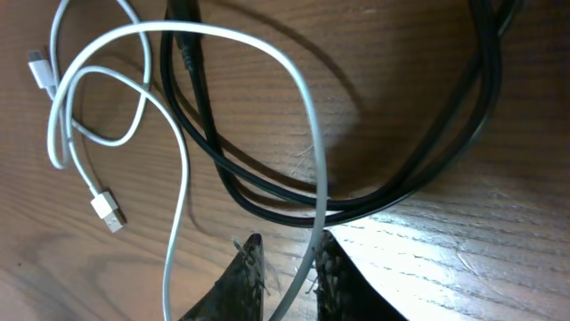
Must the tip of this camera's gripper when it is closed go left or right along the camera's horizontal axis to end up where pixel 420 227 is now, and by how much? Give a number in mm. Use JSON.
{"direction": "right", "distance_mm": 53}

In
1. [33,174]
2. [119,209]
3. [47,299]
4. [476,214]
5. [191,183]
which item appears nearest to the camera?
[476,214]

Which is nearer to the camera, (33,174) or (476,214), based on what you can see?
(476,214)

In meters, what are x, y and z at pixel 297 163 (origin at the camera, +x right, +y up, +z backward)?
(0.007, -0.002, -0.126)

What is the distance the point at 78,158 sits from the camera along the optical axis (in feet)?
0.653

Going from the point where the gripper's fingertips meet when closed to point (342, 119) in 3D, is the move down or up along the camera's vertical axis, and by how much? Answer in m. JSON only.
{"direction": "up", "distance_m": 0.051}

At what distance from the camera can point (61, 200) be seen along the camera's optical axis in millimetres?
224

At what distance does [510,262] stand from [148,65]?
17.8 cm

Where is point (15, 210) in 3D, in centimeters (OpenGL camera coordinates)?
(-24.6, -4.8, -26.4)

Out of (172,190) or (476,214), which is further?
(172,190)

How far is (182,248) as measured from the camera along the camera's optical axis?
0.173 metres

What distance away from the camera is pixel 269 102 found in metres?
0.126

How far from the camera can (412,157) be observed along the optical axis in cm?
10.5

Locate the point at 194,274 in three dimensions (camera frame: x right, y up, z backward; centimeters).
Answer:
(-5.3, -6.9, -17.3)

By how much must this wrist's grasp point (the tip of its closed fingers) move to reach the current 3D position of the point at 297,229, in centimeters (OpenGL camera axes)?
(0.7, 0.2, -3.9)

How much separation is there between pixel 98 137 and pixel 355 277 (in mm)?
184

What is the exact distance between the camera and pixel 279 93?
123 mm

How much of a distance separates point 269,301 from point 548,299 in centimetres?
11.4

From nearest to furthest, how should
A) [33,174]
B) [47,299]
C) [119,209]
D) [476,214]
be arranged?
[476,214] < [119,209] < [33,174] < [47,299]

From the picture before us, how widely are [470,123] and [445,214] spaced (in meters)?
0.033

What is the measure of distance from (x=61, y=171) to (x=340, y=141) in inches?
8.46

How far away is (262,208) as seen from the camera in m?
0.138

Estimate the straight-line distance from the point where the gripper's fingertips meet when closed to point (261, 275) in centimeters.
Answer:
1.4

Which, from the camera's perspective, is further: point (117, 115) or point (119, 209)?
point (119, 209)

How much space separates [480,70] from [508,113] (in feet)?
0.053

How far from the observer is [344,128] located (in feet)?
0.375

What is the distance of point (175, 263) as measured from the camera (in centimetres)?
17.9
